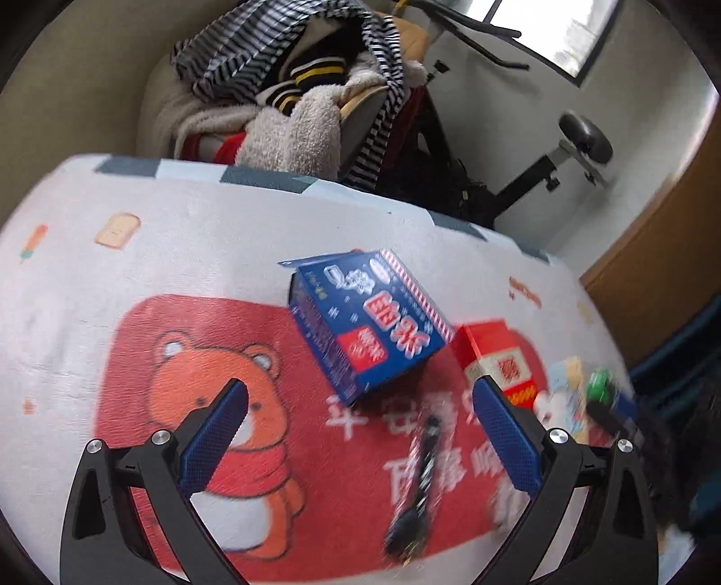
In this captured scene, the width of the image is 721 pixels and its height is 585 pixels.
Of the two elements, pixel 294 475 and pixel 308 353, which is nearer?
pixel 294 475

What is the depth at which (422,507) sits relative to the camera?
133 millimetres

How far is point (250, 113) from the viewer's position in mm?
422

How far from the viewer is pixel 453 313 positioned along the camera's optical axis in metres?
0.247

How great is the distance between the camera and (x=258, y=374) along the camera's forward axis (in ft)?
0.511

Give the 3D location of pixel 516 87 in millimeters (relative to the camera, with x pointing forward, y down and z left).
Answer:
(696, -813, -607)

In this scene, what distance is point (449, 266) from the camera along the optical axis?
0.949 feet

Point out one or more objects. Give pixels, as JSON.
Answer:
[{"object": "green wrapper", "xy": [602, 386]}]

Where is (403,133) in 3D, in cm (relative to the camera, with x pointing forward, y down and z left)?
(65.8, -45.7, -12.3)

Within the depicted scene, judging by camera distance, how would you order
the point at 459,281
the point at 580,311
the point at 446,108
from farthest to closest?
the point at 446,108
the point at 580,311
the point at 459,281

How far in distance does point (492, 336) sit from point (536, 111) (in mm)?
1056

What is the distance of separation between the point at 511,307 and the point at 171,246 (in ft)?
1.147

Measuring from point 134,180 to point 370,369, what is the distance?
0.312 metres

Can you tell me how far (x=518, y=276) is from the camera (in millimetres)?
340

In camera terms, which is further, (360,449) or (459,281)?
(459,281)

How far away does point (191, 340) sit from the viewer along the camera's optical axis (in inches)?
5.94

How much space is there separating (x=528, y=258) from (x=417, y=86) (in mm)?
457

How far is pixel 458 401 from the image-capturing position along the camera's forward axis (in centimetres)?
19.1
